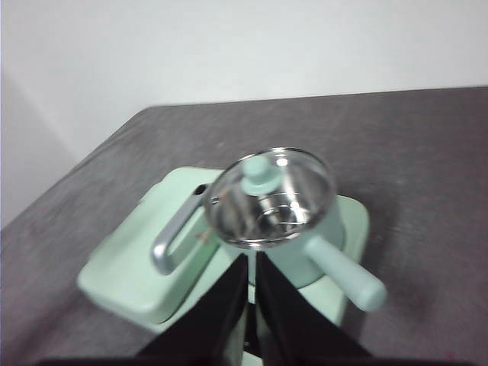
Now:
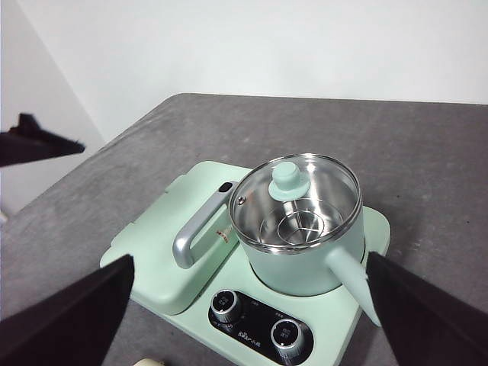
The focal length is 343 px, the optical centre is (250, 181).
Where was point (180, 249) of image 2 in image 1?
[158, 256]
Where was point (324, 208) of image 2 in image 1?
[301, 201]
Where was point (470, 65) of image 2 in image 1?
[430, 51]
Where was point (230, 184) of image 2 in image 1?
[205, 186]
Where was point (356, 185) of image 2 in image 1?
[327, 172]
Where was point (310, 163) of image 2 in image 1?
[281, 157]
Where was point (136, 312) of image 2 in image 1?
[121, 325]
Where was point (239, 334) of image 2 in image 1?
hidden
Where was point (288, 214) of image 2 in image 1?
[266, 210]
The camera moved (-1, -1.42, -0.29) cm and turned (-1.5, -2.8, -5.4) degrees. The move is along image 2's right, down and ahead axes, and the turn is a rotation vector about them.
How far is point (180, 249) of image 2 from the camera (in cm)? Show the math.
Match in image 1: (158, 256)
Lens distortion: small
Corrected for the turn = (158, 256) rotated by (1.5, 2.8, 5.4) degrees = (170, 238)
Disparity in y = 238 - 249 = -11 px
Pixels from centre = 238 - 181 = 57 px
Depth = (focal length × move down - pixels from centre × move ahead) / disparity = (343 × (-1.42) - 57 × (-0.29)) / (-11) = (-487.06 - (-16.53)) / (-11) = -470.53 / (-11) = 42.8 cm
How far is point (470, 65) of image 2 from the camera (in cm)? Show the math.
Match in image 1: (430, 51)
Lens distortion: small
Corrected for the turn = (430, 51) rotated by (1.5, 2.8, 5.4) degrees = (466, 56)
Disparity in y = 56 - 65 = -9 px, too small to triangulate
Depth by eye ≈ 64.4 cm
